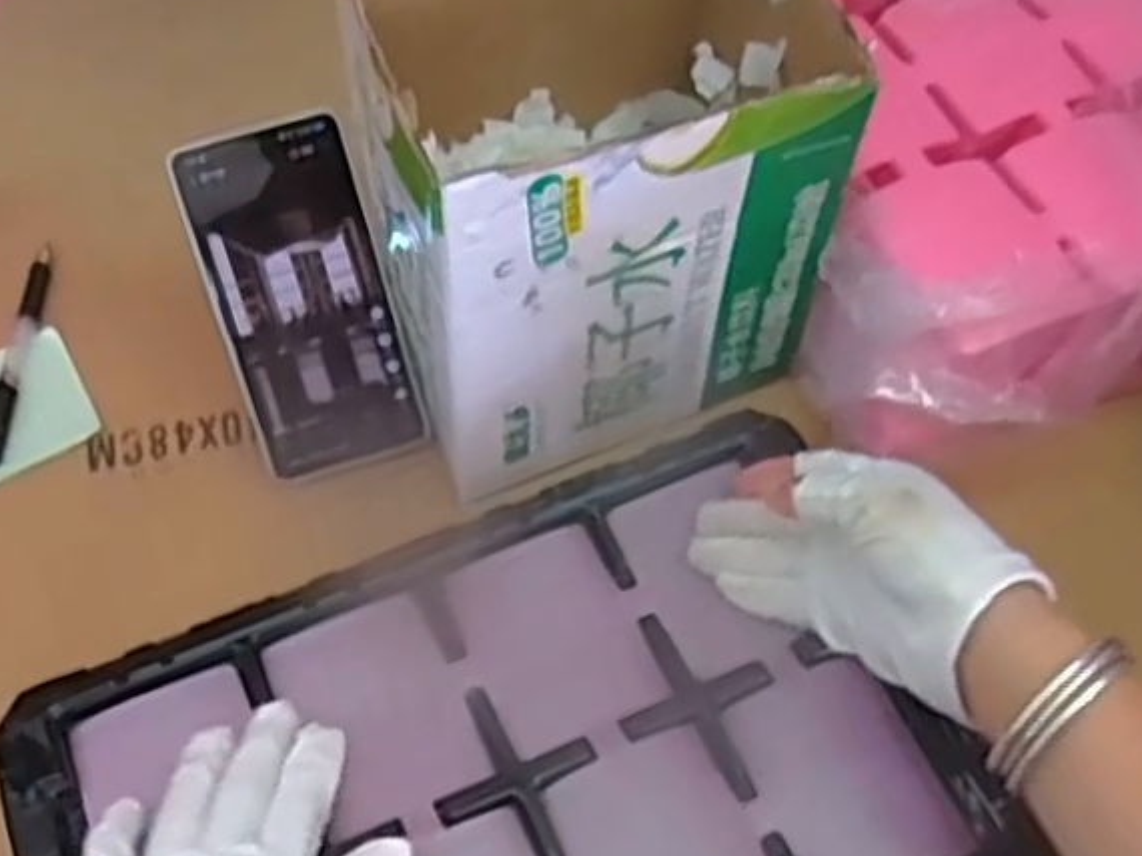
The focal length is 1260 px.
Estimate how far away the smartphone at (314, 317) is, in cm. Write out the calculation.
Opposite edges: (248, 130), (350, 465)
Real size across the view ≈ 16.0 cm
Size in the image = √((350 - 248)² + (465 - 130)²) = 350 px
Depth = focal length · real size / size in the image = 1260 · 16.0 / 350 = 57.6 cm
